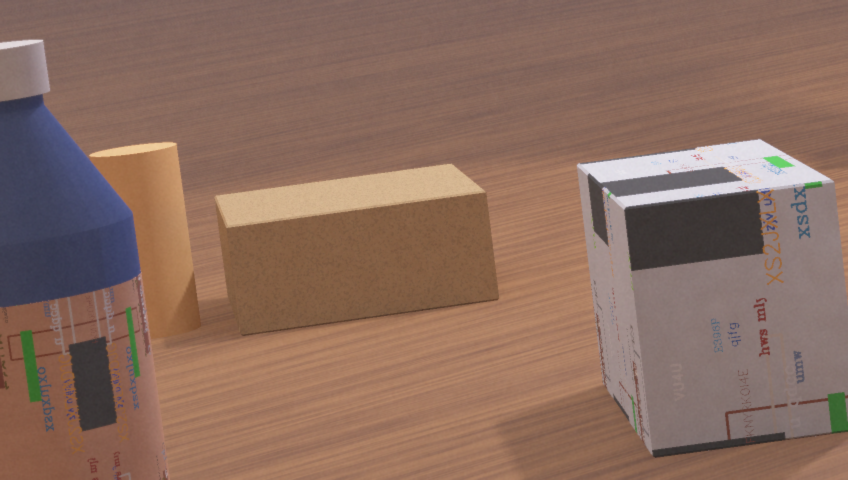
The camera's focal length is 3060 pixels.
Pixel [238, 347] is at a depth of 1.23m.
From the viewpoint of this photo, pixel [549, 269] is 1.33m away.
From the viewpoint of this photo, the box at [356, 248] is 1.26m away.
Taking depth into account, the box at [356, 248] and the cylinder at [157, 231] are 0.09m apart.
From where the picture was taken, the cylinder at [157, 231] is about 1.27m away.
